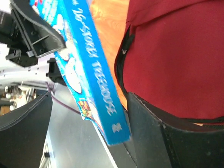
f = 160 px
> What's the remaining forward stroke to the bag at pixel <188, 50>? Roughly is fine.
9 centimeters
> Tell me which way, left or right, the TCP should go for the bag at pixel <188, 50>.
right
